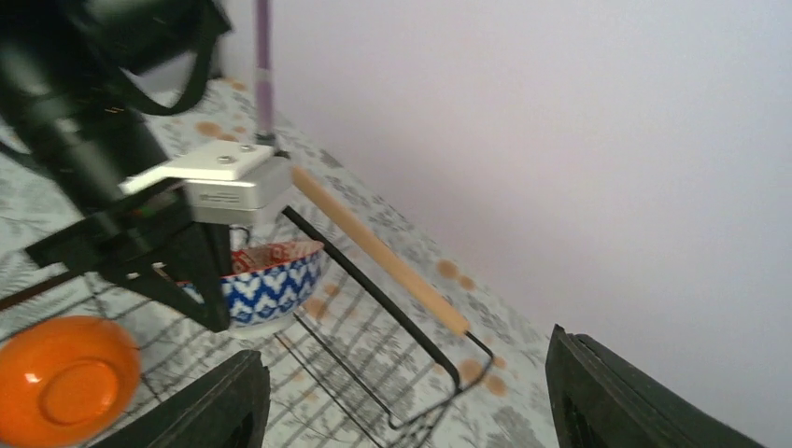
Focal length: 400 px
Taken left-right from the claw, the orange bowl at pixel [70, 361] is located 28.2cm left.
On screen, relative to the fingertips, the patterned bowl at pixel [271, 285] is higher.
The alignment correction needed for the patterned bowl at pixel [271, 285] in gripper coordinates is 9.1cm left and 7.9cm down.
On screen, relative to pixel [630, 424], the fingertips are higher.
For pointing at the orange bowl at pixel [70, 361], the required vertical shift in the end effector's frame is down.
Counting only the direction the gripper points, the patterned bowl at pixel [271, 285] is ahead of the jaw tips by 15.3cm.
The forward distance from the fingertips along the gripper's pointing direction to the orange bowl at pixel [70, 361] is 17.4cm.
